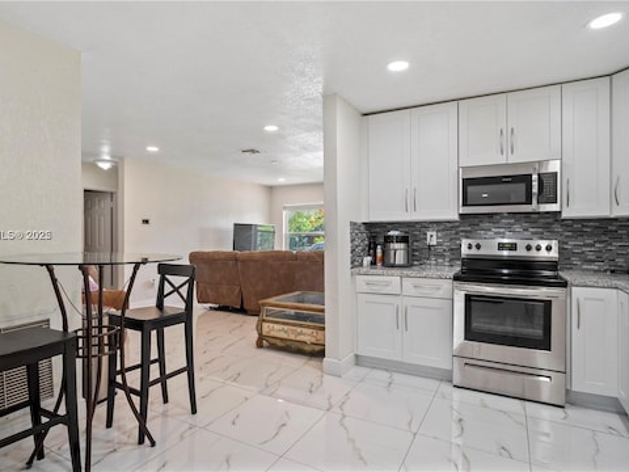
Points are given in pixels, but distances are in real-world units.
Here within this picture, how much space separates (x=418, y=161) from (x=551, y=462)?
2318 millimetres

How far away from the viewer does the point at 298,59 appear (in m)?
2.56

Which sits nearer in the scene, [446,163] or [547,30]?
[547,30]

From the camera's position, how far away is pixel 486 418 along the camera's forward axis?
2.50 metres

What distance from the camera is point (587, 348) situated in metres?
2.62

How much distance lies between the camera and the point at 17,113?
2144 mm

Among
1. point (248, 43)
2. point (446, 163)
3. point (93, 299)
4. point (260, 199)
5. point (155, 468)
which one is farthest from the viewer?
point (260, 199)

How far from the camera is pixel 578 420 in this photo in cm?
250

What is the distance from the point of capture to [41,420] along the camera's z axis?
2.02 m

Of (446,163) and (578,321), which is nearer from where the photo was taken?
(578,321)

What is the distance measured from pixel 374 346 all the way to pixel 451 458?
1.31m

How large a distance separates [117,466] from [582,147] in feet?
11.9

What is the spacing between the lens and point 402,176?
3496 millimetres

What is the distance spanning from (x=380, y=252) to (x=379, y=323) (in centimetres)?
72

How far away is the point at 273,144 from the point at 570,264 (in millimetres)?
3504

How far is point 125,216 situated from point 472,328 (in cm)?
523

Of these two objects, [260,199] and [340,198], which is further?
[260,199]

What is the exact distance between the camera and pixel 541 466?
2.00 meters

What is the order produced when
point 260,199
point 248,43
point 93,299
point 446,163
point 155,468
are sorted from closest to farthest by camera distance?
point 155,468, point 248,43, point 93,299, point 446,163, point 260,199

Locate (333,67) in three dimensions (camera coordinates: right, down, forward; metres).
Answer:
(0.13, -1.17, 2.67)

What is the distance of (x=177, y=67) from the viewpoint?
2.68 meters

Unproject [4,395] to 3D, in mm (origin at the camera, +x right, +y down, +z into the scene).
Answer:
(-1684, 864, 2033)

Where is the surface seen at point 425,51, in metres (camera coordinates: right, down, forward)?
(0.70, -1.16, 2.45)
